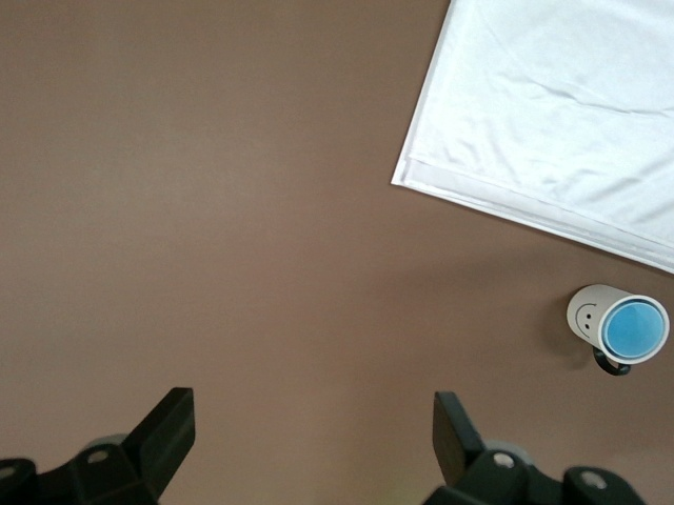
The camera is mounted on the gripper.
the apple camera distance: not in view
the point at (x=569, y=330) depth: 623 mm
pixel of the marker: not in this picture
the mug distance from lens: 565 mm
